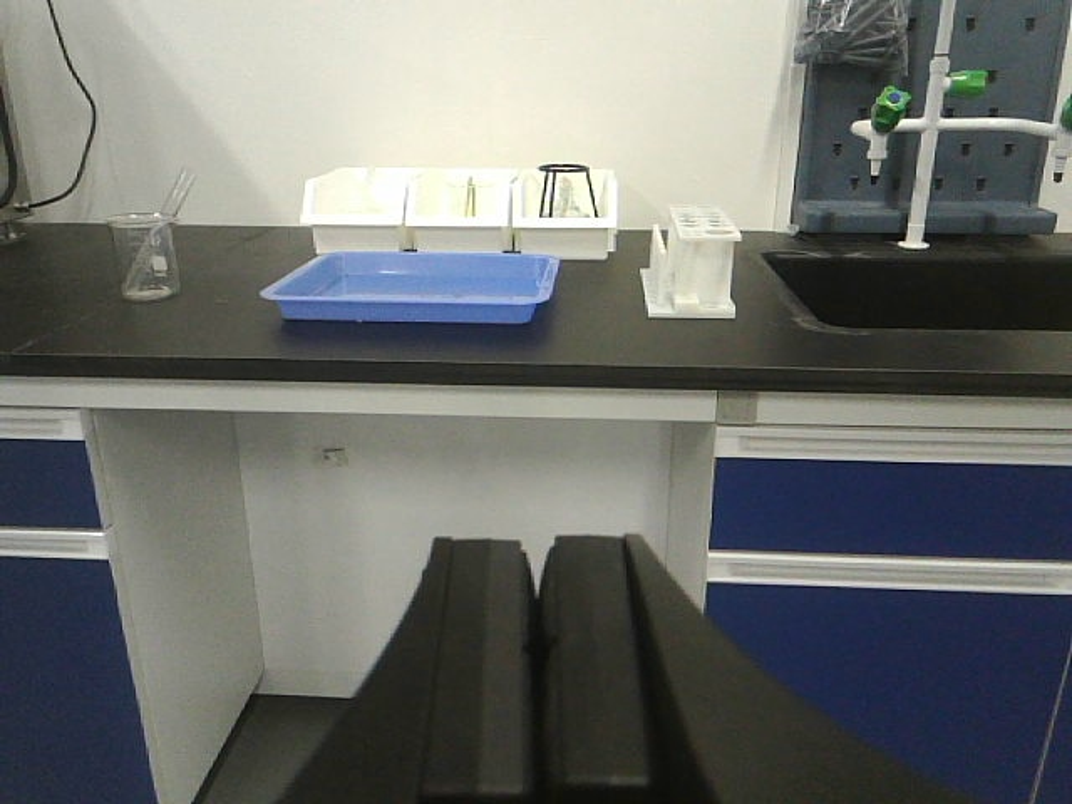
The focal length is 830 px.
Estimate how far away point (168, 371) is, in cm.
81.9
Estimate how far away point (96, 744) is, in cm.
102.4
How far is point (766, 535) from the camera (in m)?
0.844
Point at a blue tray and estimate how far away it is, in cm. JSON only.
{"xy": [523, 285], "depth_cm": 108.9}
